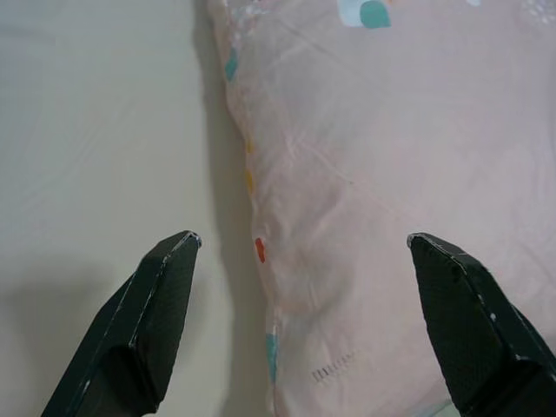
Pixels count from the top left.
1. How far off is point (x=160, y=210) from whoever took this picture?
Roughly 31.7 cm.
2. In this photo, does point (x=367, y=136) lie less than 30 cm from the point the shot was taken from? Return a boolean.
True
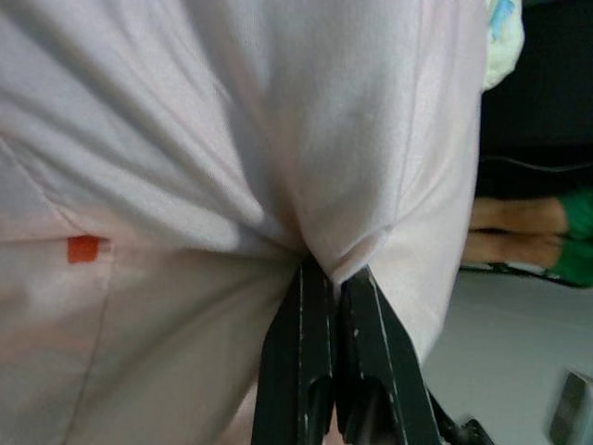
3. How far off is point (x=282, y=359) from whoever took this picture?
Roughly 7.0 cm.
4. In this photo, does point (x=230, y=146) lie less than 3.8 cm from the point the shot was taken from? Return a boolean.
False
